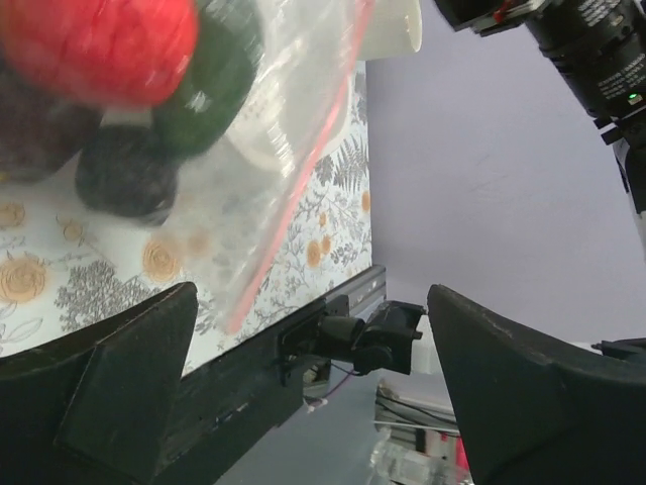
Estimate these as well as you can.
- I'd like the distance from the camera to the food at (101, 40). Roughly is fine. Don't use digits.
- Fourteen centimetres
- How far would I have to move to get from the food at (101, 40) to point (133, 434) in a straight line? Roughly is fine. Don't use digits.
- Thirteen centimetres
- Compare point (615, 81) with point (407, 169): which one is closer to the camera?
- Point (615, 81)
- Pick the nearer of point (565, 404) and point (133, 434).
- Point (565, 404)
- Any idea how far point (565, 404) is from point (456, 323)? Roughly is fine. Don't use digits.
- Five centimetres
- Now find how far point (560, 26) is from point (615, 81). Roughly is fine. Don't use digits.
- Six centimetres
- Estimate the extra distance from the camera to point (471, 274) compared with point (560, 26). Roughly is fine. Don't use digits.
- Forty-seven centimetres
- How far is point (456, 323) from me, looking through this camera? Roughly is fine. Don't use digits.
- Twelve centimetres
